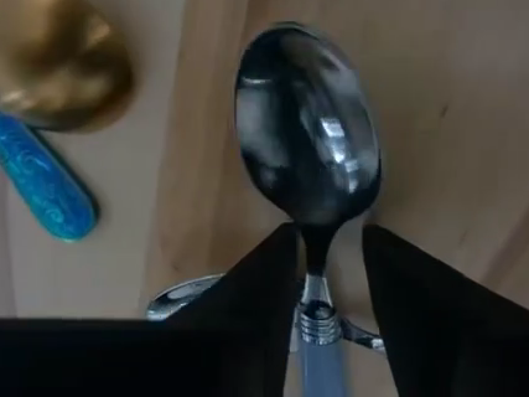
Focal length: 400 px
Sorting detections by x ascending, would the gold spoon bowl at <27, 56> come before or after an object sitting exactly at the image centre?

Before.

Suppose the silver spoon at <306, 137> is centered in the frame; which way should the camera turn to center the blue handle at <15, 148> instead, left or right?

Left.

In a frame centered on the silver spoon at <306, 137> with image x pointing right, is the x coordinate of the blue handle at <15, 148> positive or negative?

Negative.

